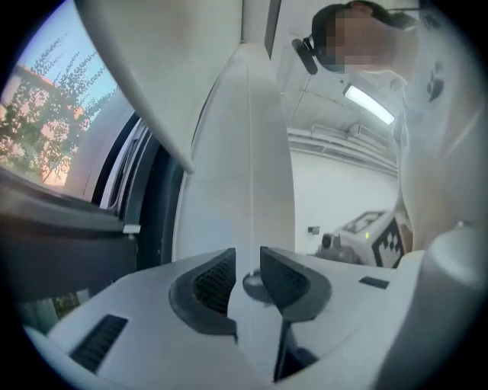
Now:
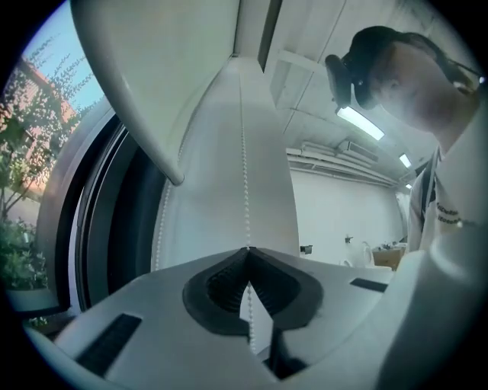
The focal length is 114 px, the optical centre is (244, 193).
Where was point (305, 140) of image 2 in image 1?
[315, 122]
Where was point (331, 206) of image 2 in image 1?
[340, 190]
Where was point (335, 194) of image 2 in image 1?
[346, 178]
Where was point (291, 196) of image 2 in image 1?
[284, 129]
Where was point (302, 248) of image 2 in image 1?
[309, 229]
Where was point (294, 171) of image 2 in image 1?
[304, 153]
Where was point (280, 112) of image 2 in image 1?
[289, 94]
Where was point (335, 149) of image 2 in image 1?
[346, 132]
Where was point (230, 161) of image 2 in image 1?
[242, 110]
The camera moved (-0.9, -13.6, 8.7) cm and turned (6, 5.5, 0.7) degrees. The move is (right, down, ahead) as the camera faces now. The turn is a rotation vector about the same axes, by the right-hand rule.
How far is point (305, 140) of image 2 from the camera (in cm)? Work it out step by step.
Match in image 1: (315, 122)
Lens distortion: too large to triangulate
Depth by eye ≈ 176.5 cm
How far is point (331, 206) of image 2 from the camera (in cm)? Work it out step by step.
Match in image 1: (340, 190)
Lens distortion: too large to triangulate
Depth by eye ≈ 190.1 cm
